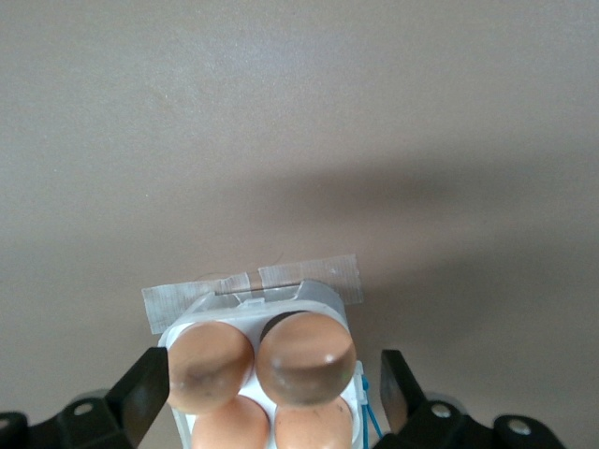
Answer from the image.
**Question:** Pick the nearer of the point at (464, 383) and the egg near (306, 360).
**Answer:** the egg near (306, 360)

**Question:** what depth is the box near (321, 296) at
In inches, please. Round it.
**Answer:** about 8 inches

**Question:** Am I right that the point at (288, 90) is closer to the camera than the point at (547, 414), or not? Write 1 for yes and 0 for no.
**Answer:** 1

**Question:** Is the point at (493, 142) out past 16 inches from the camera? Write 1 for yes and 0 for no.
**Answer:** 0

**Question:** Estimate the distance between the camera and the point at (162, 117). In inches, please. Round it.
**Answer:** about 8 inches

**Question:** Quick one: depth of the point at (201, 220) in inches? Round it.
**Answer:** about 8 inches

